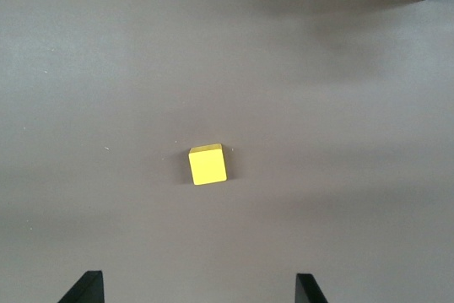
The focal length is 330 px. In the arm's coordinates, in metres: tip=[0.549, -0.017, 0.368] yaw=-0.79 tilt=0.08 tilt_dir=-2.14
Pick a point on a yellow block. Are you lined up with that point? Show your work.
Yellow block: at (208, 165)
Where the gripper would land: (210, 161)
Offset right in the image ≈ -0.004 m
Offset up in the image ≈ -0.006 m
Image right, in the arm's axes = (cos(yaw), sin(yaw)) = (cos(-0.79), sin(-0.79)) = (0.704, -0.710)
Image up, in the arm's axes = (-sin(yaw), cos(yaw)) = (0.710, 0.704)
Move = offset right * image right + offset up * image up = -0.004 * (0.704, -0.710) + (-0.006) * (0.710, 0.704) = (-0.007, -0.001) m
Goal = tip + move = (0.549, -0.017) + (-0.007, -0.001) = (0.542, -0.018) m
Distance to move = sqrt((-0.007)^2 + (-0.001)^2) = 0.007 m
Lined up (within 0.02 m)? 0.007 < 0.02, so yes
